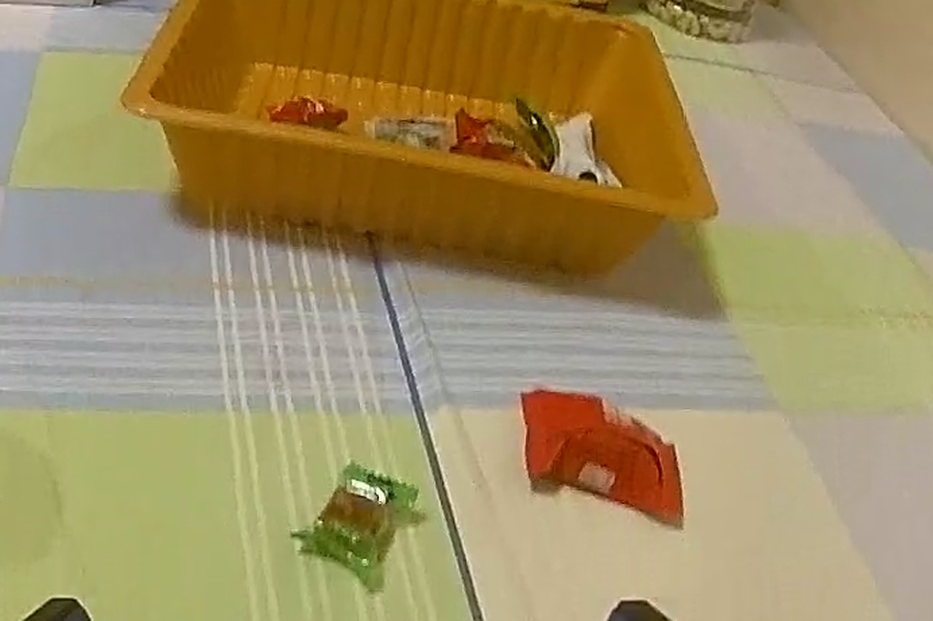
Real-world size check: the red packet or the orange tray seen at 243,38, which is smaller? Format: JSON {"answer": "red packet"}
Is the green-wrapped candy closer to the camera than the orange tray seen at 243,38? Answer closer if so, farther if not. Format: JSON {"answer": "closer"}
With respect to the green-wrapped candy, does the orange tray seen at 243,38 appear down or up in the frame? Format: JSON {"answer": "up"}
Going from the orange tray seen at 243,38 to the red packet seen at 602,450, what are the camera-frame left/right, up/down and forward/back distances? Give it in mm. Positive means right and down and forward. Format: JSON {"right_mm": 162, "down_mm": 232, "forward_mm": -208}
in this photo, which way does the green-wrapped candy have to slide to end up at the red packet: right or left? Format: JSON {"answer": "right"}
